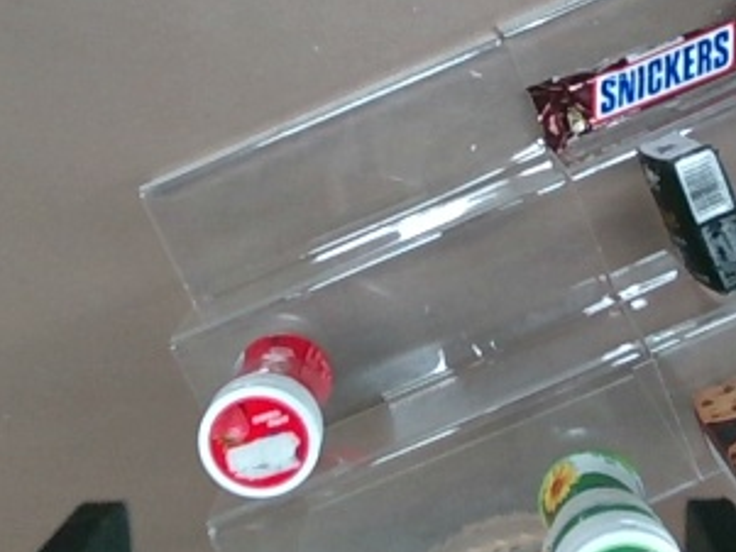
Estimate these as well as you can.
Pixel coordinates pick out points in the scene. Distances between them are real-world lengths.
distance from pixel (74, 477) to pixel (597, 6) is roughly four hundred twenty-five millimetres
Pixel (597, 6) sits five hundred forty-five millimetres from the camera.
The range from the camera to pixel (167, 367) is six hundred thirteen millimetres.
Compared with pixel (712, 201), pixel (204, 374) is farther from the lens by one hundred thirty-seven millimetres.
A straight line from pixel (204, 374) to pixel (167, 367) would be fifty millimetres long.
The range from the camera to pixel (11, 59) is five hundred seventy-three millimetres.
